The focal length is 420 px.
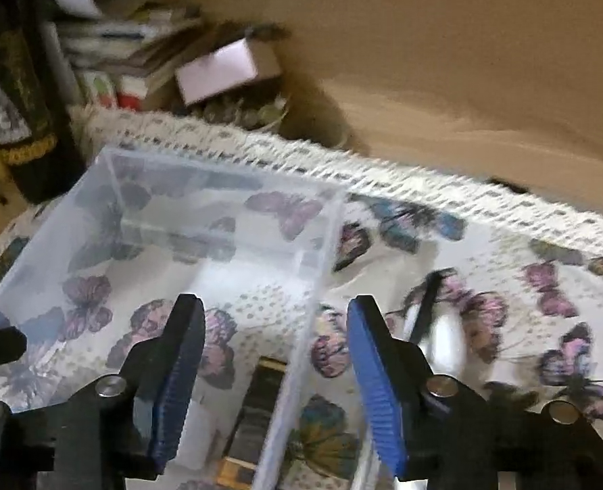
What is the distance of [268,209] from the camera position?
25.4cm

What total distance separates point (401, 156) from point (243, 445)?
0.31 meters

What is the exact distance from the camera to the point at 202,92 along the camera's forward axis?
1.078 feet

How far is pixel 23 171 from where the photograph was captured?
30.0 cm

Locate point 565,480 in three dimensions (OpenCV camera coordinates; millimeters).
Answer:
(46, 42, 53)

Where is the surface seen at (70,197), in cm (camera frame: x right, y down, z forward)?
(-13.6, -2.6, 21.9)

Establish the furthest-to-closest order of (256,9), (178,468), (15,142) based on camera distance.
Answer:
(256,9)
(15,142)
(178,468)

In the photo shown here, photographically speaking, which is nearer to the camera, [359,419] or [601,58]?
[359,419]

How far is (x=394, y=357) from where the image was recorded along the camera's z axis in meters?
0.09

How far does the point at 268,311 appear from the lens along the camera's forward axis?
26.2 cm

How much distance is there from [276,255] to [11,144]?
0.24m

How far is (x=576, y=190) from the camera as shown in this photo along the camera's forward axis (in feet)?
1.17

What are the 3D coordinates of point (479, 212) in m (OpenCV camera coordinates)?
(0.146, -0.024, 0.319)

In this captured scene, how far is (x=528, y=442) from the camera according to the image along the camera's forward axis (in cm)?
6.5

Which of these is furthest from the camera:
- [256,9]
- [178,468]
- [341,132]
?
[341,132]

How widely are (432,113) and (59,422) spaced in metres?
0.38

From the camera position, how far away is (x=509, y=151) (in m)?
0.36

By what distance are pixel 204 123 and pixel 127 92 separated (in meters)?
0.07

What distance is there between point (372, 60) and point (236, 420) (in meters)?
0.31

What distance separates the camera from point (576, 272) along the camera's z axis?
0.28 m

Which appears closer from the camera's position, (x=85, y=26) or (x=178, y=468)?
(x=178, y=468)

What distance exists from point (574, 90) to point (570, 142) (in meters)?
0.05

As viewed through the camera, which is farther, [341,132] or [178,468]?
[341,132]
